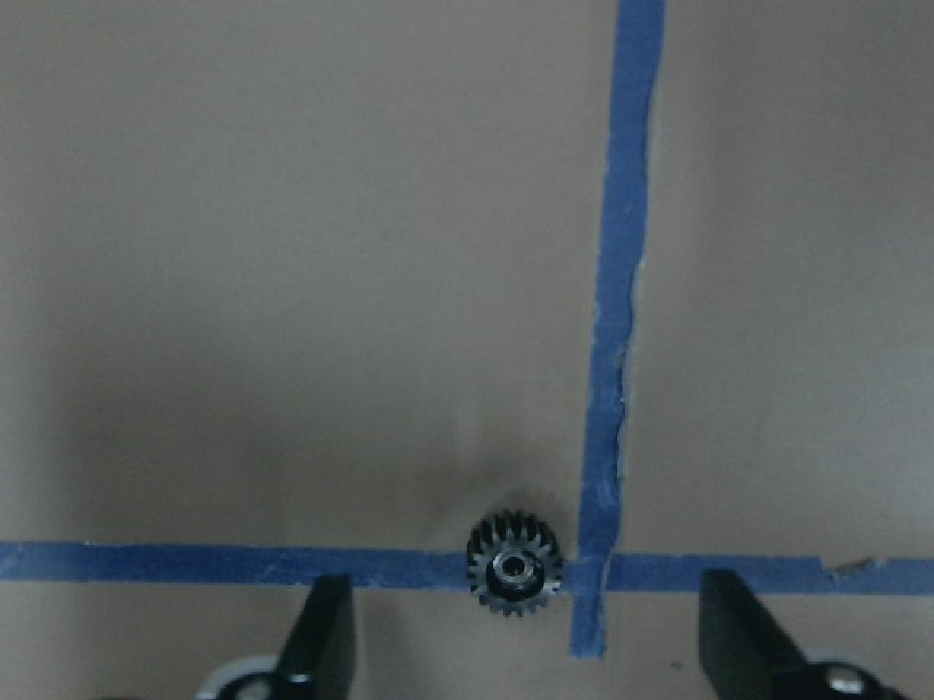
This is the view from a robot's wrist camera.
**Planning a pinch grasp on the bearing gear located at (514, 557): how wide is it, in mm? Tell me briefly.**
About 22 millimeters across.

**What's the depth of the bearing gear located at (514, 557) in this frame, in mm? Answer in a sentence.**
The camera is 156 millimeters from the bearing gear located at (514, 557).

